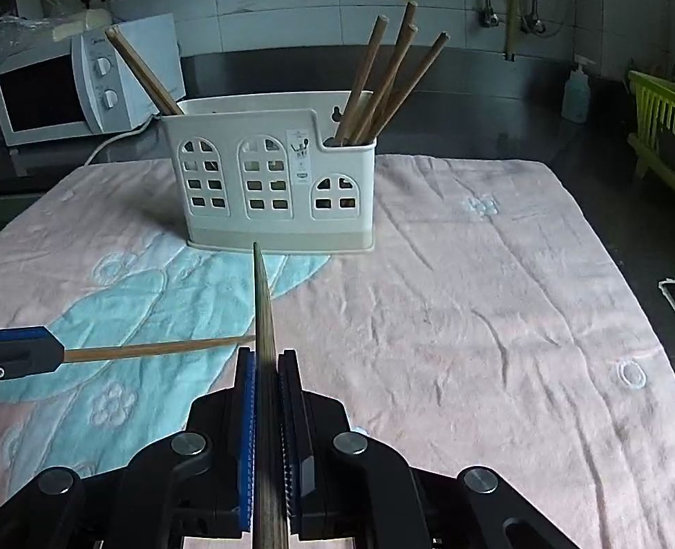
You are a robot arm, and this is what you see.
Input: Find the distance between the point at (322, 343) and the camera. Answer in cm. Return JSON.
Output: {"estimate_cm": 31.9}
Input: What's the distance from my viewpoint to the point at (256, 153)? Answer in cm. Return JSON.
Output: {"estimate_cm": 35.5}
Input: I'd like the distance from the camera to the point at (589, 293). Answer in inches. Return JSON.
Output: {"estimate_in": 14.0}
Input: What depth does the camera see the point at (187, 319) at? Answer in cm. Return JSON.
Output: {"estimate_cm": 33.8}
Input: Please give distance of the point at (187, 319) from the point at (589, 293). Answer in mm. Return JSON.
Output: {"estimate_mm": 368}
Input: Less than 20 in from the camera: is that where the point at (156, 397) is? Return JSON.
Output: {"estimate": true}
